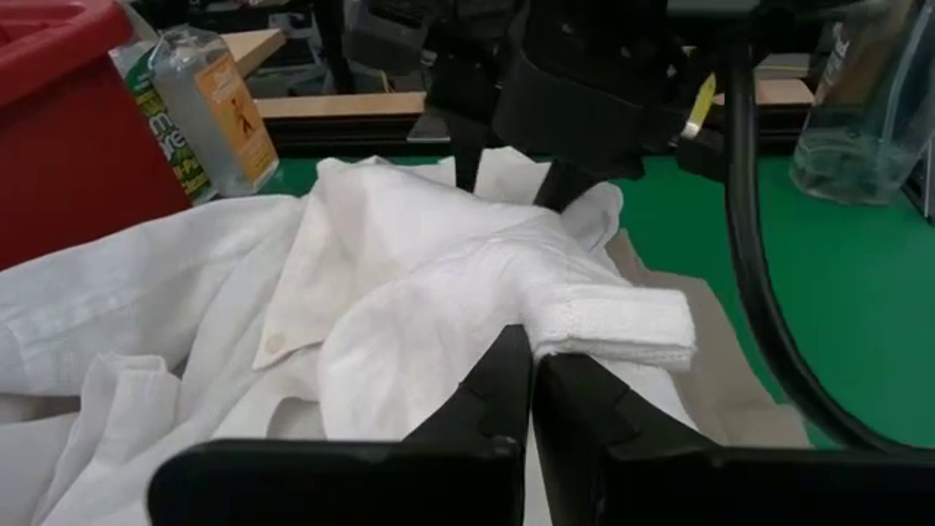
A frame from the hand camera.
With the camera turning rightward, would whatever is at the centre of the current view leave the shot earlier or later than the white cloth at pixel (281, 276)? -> Later.
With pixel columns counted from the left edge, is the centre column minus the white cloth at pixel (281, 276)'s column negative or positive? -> Positive.
